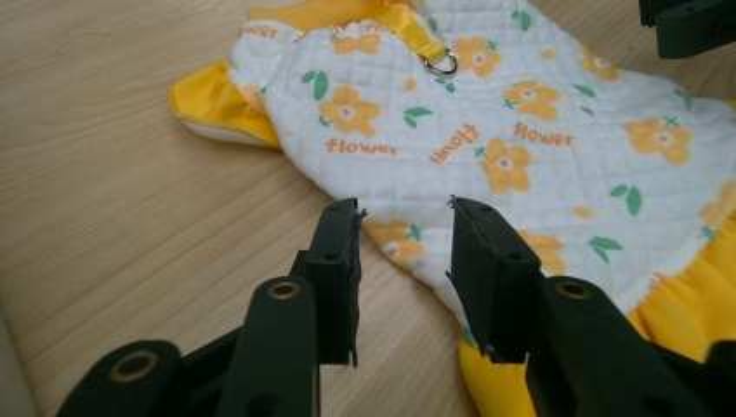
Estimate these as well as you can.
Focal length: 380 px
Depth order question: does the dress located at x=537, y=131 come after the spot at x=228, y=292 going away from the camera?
Yes
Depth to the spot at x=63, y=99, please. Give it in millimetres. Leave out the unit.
199
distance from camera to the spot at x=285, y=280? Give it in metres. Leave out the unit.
0.073
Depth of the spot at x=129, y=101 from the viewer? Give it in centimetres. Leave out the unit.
20.0
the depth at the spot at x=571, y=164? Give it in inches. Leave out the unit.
6.9
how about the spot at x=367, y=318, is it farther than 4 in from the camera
Yes
